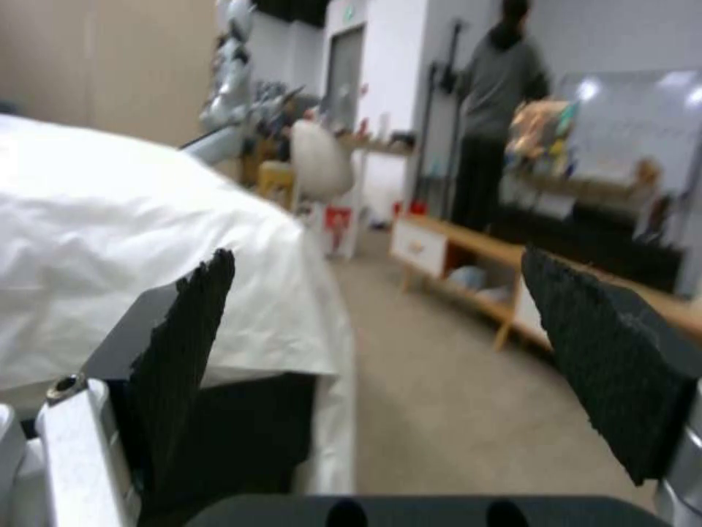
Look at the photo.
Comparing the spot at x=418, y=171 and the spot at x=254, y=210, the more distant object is the spot at x=418, y=171.
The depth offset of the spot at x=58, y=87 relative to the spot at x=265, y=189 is -112 cm.
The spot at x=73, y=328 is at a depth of 43 cm.
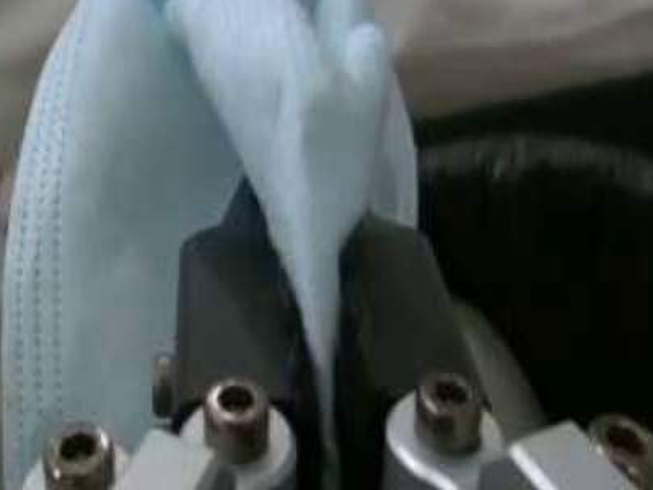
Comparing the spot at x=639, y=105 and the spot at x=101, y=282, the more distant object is the spot at x=639, y=105.
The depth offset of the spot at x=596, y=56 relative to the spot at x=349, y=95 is 33 cm.
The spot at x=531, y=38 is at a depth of 44 cm.
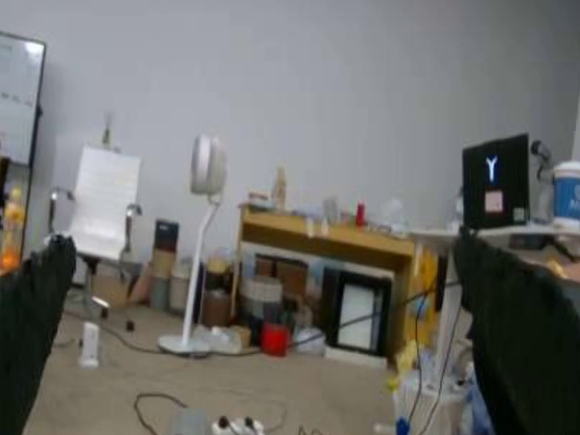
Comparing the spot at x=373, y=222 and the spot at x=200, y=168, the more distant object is the spot at x=373, y=222.
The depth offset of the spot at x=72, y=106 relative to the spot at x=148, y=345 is 146 cm.
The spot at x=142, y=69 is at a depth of 428 cm.
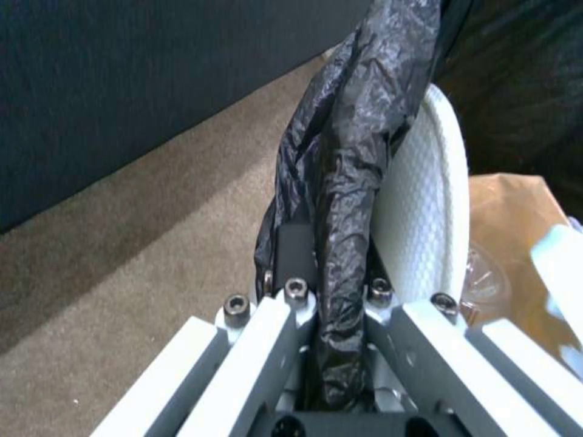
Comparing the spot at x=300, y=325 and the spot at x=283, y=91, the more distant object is the spot at x=283, y=91.
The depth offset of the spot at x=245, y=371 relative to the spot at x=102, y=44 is -15 cm.
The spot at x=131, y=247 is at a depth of 47 cm.
